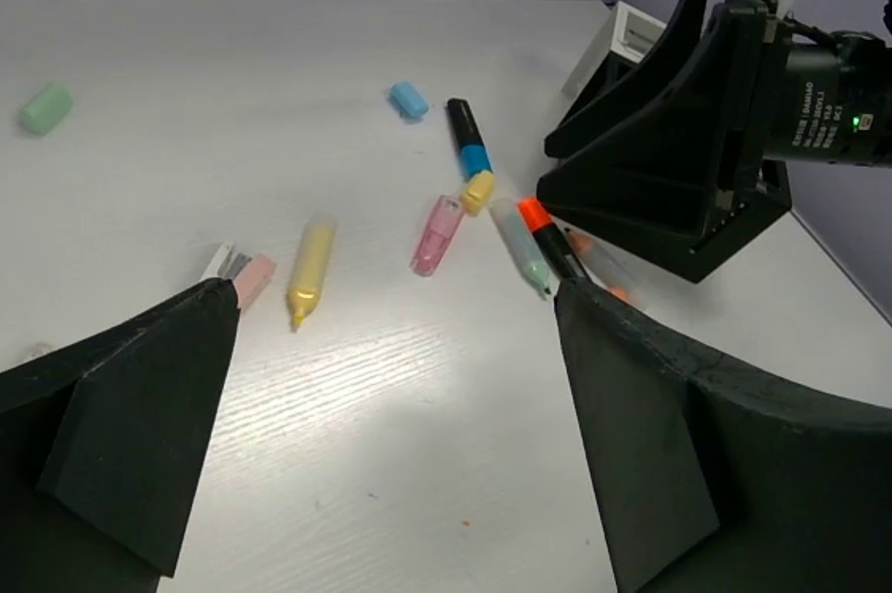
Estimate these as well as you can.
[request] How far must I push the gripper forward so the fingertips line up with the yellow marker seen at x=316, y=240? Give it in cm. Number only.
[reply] 21.7
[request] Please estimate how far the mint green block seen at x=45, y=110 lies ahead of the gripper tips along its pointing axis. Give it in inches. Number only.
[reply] 11.3
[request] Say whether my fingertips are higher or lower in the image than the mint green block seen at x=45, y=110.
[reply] lower
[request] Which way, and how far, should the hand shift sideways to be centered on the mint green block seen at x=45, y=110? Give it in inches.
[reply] 11.1 to the left
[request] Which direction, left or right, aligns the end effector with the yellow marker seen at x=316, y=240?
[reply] left
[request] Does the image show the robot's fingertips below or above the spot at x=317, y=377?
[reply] above
